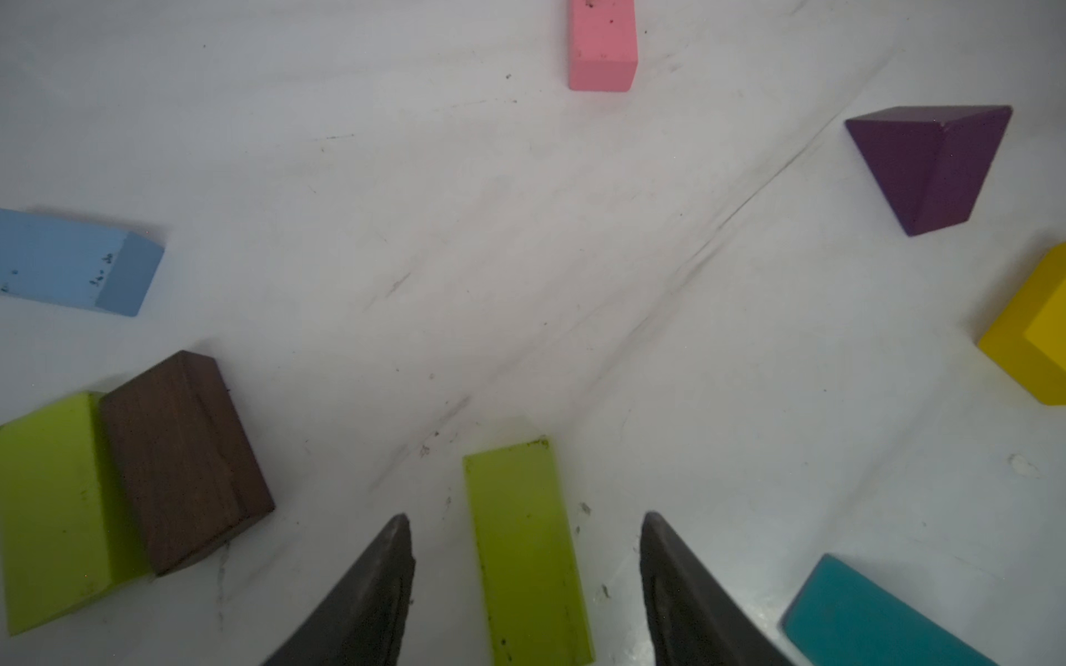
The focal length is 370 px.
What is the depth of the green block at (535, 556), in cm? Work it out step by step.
Actual size: about 2.9 cm
Opposite edges: (479, 567), (574, 550)
Size in pixels = sqrt((574 - 479)^2 + (567 - 550)^2) = 97 px
Depth = focal length * actual size / size in pixels = 370 * 2.9 / 97 = 11.1 cm
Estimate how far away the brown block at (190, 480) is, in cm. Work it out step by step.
Actual size: about 6.1 cm
Opposite edges: (145, 370), (218, 548)
Size in pixels = sqrt((218 - 145)^2 + (548 - 370)^2) = 192 px
Depth = focal length * actual size / size in pixels = 370 * 6.1 / 192 = 11.8 cm
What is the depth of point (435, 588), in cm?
12.5
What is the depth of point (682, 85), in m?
0.178
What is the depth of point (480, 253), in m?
0.155
